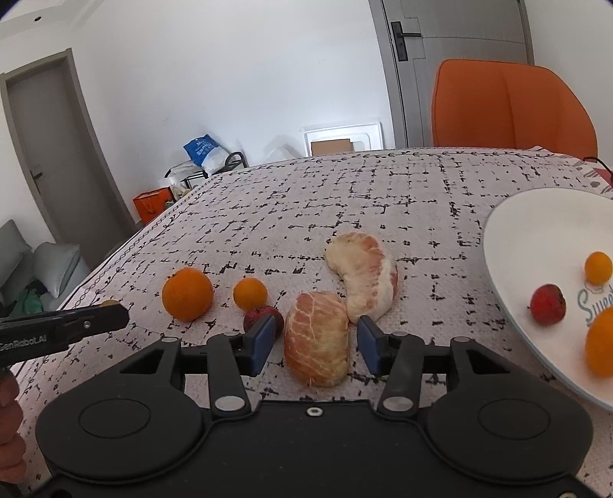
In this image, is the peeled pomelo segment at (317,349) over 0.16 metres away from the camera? no
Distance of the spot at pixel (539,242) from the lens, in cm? Roughly 16.3 centimetres from the viewpoint.
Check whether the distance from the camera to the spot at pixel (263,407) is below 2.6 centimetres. no
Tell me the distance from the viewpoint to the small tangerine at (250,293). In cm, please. Roughly 19.4 centimetres from the viewpoint.
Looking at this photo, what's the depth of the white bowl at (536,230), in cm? Roughly 16.6 centimetres from the viewpoint.
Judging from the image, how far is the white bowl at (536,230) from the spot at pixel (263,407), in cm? It's about 21.5 centimetres.
